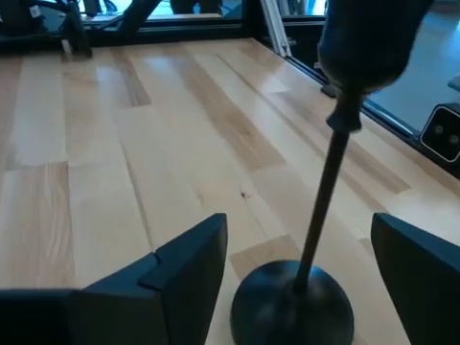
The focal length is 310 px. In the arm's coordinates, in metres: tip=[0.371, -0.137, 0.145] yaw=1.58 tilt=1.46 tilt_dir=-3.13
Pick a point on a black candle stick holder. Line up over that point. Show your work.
Black candle stick holder: pixel (333, 172)
Where the gripper would land: (302, 229)
Gap right in the image ≈ 0.011 m
Gap up in the image ≈ 0.009 m
Image right, in the arm's axes = (cos(yaw), sin(yaw)) = (cos(1.58), sin(1.58)) = (-0.009, 1.000)
Image up, in the arm's axes = (-sin(yaw), cos(yaw)) = (-1.000, -0.009)
Move = gap right * image right + gap up * image up = 0.011 * (-0.009, 1.000) + 0.009 * (-1.000, -0.009) = (-0.009, 0.011) m
Target = tip + move = (0.371, -0.137) + (-0.009, 0.011) = (0.362, -0.126) m
Distance to move = sqrt((-0.009)^2 + 0.011^2) = 0.014 m
Lined up before moving (within 0.02 m)? 0.014 < 0.02, so yes
